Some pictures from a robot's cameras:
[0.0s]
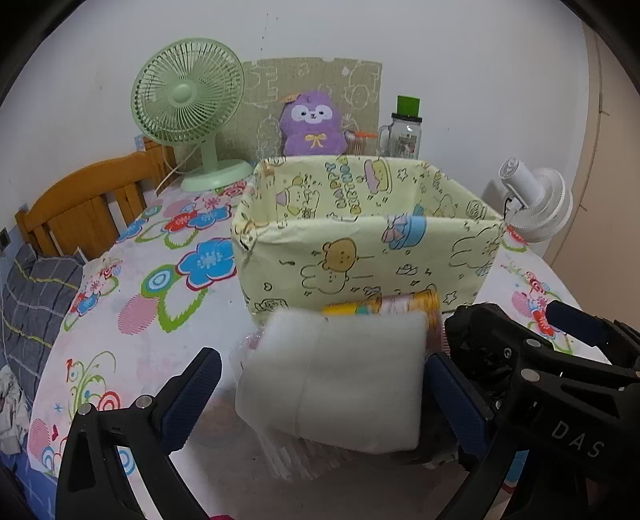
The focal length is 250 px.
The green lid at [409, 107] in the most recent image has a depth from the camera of 415 millimetres.
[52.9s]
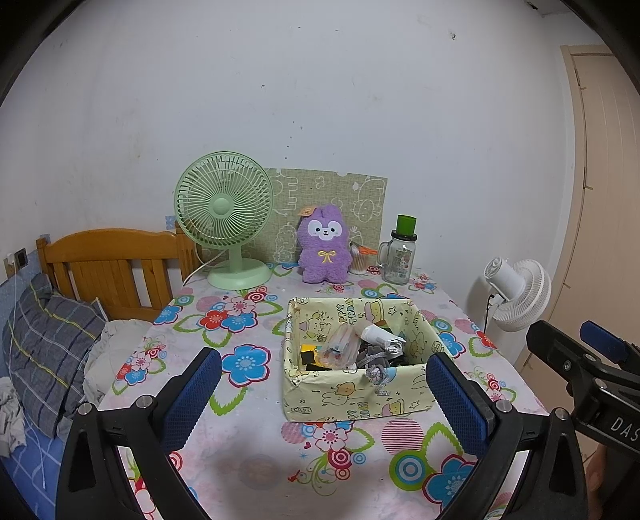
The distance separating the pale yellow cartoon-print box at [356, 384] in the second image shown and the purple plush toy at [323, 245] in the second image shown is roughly 436 millimetres.
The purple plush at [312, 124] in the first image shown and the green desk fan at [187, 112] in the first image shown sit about 260 millimetres from each other.
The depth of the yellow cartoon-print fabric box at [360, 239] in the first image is 134 millimetres.
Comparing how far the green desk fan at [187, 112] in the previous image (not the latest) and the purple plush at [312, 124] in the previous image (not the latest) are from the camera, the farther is the purple plush.
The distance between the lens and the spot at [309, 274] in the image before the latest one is 148 millimetres.
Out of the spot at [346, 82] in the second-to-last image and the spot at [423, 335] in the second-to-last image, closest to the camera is the spot at [423, 335] in the second-to-last image.
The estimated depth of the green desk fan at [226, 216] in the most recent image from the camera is 460 millimetres.
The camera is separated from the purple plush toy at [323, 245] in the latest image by 622 millimetres.
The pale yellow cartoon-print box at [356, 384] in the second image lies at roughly 233 millimetres from the camera.
